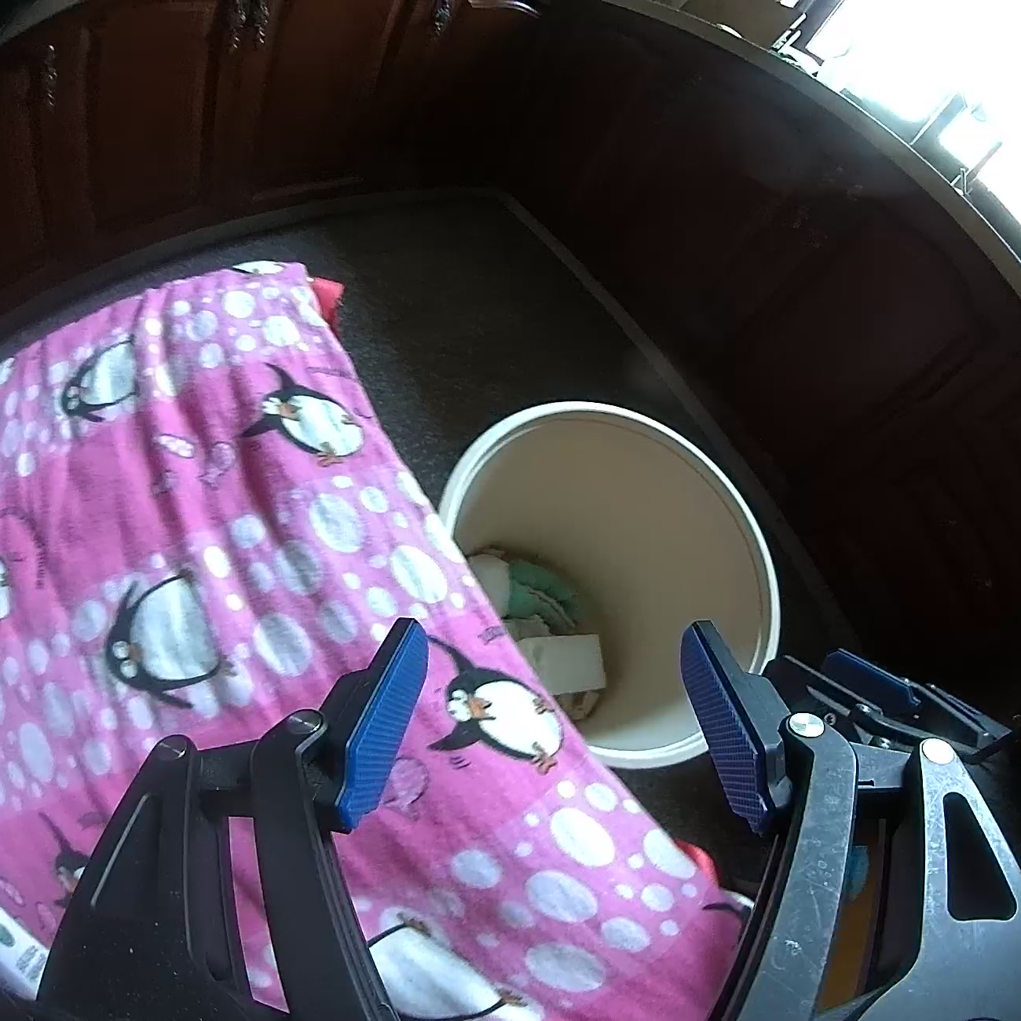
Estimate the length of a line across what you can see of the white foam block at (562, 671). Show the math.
Physical size ≈ 5.8 cm
Edges: (558, 636), (565, 693)
Apparent size = √((565 − 558)² + (693 − 636)²) = 57 px
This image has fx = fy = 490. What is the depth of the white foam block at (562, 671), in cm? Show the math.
Depth = focal length × physical size ÷ apparent size = 490 × 5.8 ÷ 57 = 49.9 cm
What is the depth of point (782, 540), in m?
1.019
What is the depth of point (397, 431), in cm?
82.1
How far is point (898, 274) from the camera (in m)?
0.594
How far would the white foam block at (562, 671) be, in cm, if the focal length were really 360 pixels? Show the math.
Depth = focal length × physical size ÷ apparent size = 360 × 5.8 ÷ 57 = 36.6 cm
